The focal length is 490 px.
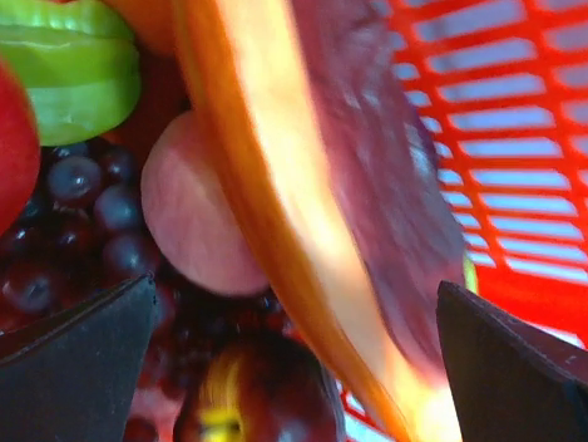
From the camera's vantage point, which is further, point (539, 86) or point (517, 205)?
point (517, 205)

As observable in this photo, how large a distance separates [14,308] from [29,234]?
2.6cm

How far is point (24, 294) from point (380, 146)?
13.2cm

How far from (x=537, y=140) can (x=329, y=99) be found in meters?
0.108

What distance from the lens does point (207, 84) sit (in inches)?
4.84

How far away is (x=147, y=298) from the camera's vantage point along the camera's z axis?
0.473 ft

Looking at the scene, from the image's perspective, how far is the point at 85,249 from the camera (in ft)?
0.592

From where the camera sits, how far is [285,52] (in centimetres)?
12.3

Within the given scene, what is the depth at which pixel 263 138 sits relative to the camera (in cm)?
12.3

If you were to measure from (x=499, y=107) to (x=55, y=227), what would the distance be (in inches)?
6.99

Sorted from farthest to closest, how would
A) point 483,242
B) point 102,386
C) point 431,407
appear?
point 483,242, point 431,407, point 102,386

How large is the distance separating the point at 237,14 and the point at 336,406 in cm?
16.9

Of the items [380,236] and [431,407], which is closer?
[380,236]

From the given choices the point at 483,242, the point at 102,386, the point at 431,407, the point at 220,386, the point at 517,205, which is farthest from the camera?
the point at 483,242

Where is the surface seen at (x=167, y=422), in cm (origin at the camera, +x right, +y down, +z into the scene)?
(-5.6, 8.9, 21.7)

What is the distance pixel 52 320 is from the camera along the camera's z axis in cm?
10.7

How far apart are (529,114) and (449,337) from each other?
0.357ft

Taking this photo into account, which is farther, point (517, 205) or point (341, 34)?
point (517, 205)

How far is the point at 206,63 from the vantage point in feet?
0.395

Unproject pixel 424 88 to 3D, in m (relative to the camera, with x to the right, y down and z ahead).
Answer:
(0.056, -0.057, 0.210)

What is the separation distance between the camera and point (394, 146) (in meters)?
0.162

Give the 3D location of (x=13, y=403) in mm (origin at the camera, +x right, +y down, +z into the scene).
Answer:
(-46, 30, 81)

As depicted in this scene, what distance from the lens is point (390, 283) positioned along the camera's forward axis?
15.9cm
